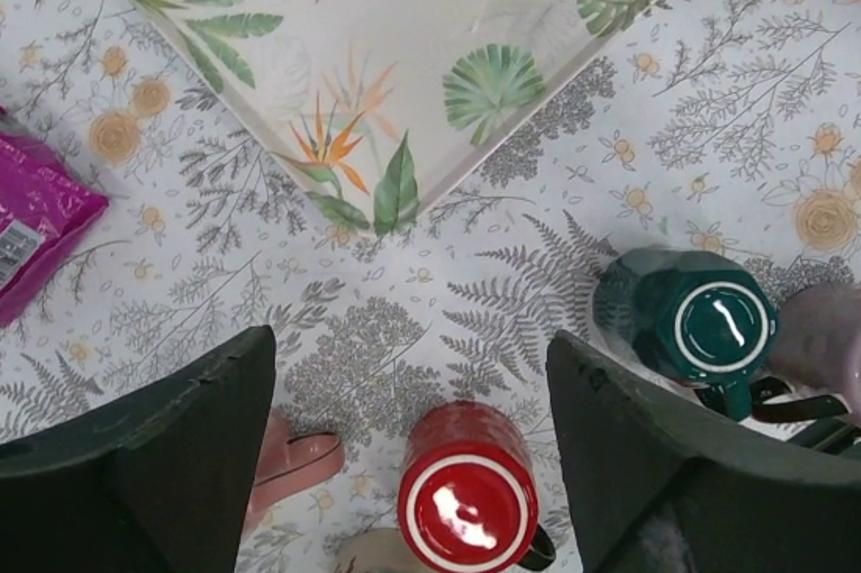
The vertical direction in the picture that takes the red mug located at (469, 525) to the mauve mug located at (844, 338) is up.
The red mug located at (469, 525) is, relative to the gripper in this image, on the right.
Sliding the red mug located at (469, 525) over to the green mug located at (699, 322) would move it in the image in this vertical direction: up.
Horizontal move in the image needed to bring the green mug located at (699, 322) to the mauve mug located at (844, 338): right.
